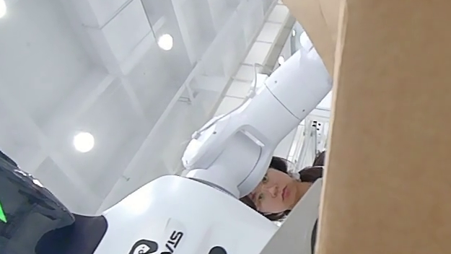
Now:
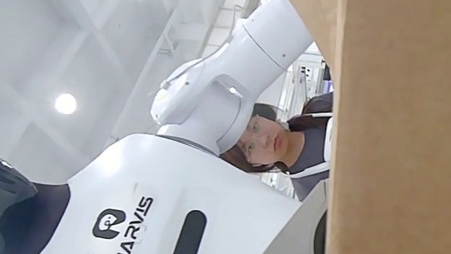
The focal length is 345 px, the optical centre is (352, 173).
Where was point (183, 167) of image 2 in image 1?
[210, 207]
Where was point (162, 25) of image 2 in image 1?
[184, 75]
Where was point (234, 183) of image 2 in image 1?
[252, 225]
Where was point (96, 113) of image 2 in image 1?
[111, 153]
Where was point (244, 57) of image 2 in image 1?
[265, 110]
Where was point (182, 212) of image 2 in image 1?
[206, 247]
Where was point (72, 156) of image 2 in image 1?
[82, 191]
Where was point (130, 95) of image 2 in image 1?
[146, 138]
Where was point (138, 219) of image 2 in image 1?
[169, 250]
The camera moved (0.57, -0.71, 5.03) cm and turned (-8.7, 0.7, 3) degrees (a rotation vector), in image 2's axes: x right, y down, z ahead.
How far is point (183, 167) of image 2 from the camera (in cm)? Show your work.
Match in image 1: (210, 207)
Lens distortion: small
Corrected for the turn = (210, 207) rotated by (8.7, -0.7, -3) degrees = (206, 162)
Shift in x = 206 - 183 = 23 px
Pixels from centre = 206 - 352 = -146 px
Depth = (focal length × move right - pixels from centre × move ahead) / shift = (345 × 0.57 - (-146) × 5.03) / 23 = (196.65 - (-734.38)) / 23 = 931.03 / 23 = 40.5 cm
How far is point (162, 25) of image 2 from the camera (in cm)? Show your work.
Match in image 1: (184, 75)
Lens distortion: small
Corrected for the turn = (184, 75) rotated by (8.7, -0.7, -3) degrees = (163, 24)
Shift in x = 163 - 162 = 1 px, too small to triangulate
Depth ≈ 538.4 cm
